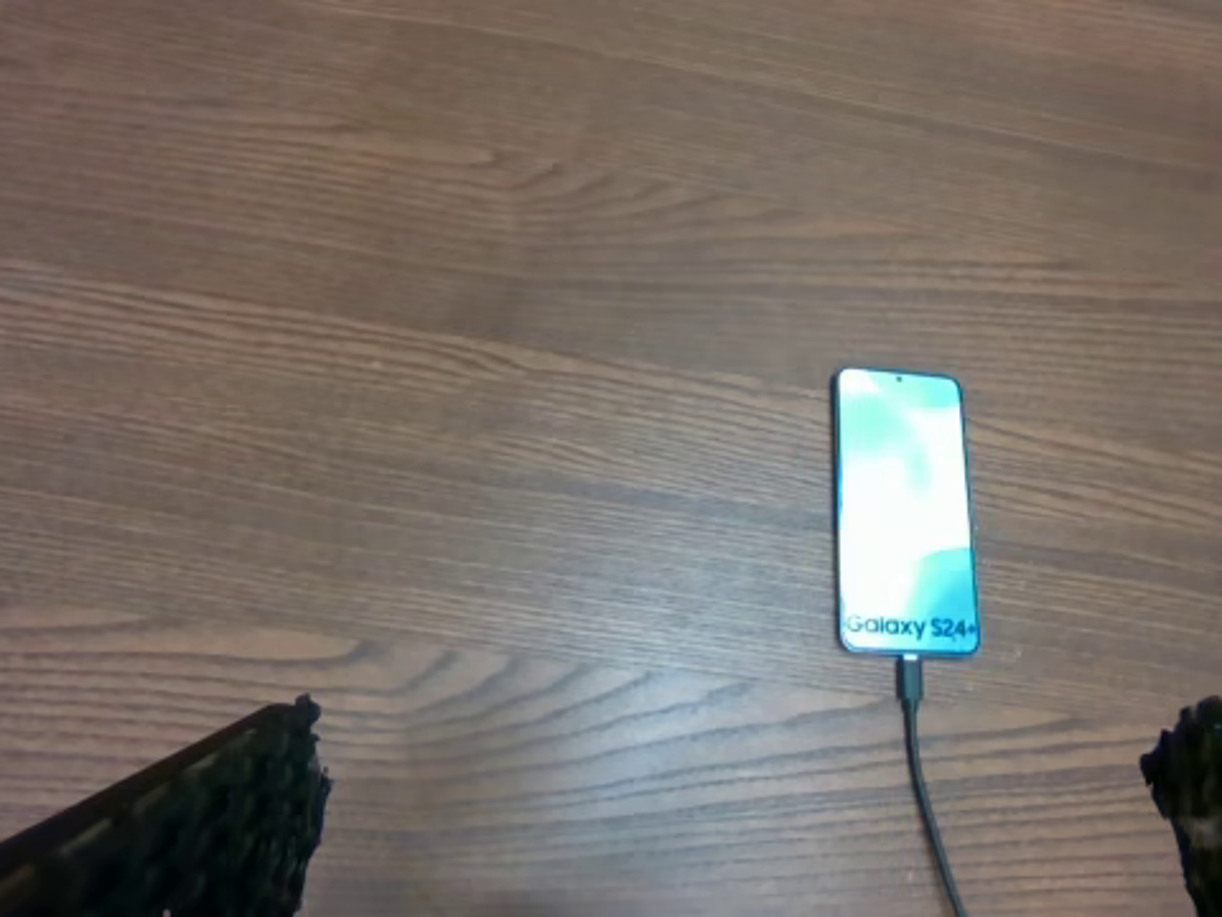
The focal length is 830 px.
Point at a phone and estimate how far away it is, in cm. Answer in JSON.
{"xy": [905, 533], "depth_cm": 44.6}
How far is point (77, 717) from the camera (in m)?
0.354
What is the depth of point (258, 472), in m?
0.400
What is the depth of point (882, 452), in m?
0.458
